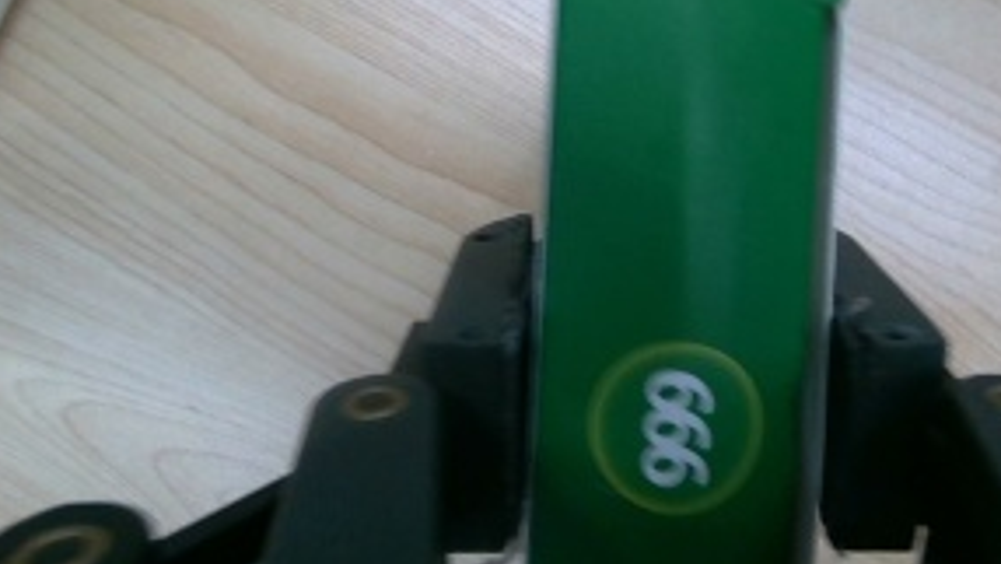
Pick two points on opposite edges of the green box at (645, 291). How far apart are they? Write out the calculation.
Actual size ≈ 3.0 cm
Endpoints: (545, 286), (828, 302)
Apparent size = √((828 - 545)² + (302 - 286)²) = 283 px
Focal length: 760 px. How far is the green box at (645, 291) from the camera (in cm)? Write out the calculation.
Distance = focal length · actual size / apparent size = 760 · 3.0 / 283 = 8.1 cm
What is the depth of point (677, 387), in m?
0.079
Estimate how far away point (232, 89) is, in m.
0.209
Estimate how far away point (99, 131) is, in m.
0.210
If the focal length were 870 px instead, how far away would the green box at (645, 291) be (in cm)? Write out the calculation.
Distance = focal length · actual size / apparent size = 870 · 3.0 / 283 = 9.2 cm
